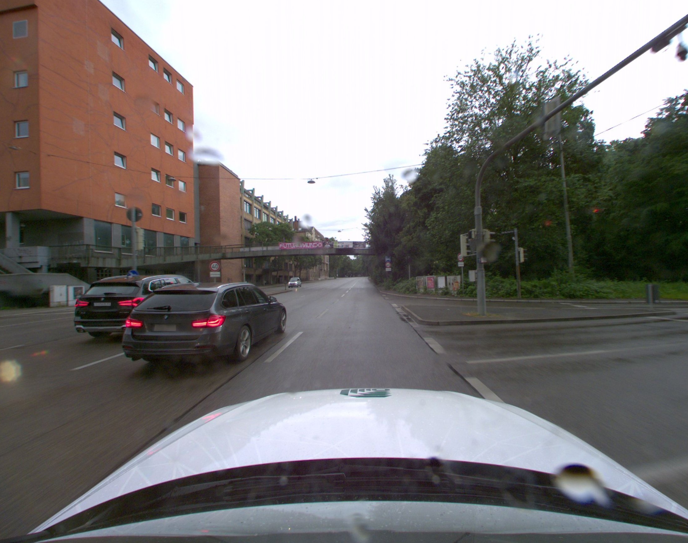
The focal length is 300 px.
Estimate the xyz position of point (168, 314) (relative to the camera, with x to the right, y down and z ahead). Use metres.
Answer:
(-2.49, 0.61, 4.48)

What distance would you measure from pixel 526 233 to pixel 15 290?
122ft

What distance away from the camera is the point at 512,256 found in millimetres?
23679

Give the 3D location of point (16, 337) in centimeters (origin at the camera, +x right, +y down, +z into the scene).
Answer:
(-920, 184, 915)

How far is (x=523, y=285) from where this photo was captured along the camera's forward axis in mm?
19027

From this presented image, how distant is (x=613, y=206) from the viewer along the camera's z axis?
31.2 m

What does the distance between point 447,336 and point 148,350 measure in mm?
6228

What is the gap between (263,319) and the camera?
676 centimetres

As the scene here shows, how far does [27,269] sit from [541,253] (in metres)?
40.7

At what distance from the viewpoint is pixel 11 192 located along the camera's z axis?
25440 mm

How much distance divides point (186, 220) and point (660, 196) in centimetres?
5068

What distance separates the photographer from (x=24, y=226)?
26414 millimetres

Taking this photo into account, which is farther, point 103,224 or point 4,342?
point 103,224

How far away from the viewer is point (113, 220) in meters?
30.6

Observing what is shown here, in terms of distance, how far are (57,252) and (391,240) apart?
98.6ft

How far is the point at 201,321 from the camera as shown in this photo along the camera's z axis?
4.58m

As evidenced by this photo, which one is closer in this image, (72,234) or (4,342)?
(4,342)

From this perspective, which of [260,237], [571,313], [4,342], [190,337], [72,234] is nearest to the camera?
[190,337]

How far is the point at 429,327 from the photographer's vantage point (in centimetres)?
907

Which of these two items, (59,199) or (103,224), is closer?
(59,199)

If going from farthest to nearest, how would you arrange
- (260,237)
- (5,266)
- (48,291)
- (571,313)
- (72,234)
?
(260,237), (72,234), (5,266), (48,291), (571,313)

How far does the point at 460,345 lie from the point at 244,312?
4570 mm

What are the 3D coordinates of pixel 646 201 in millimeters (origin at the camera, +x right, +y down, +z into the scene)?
(32101, -7345, 30469)
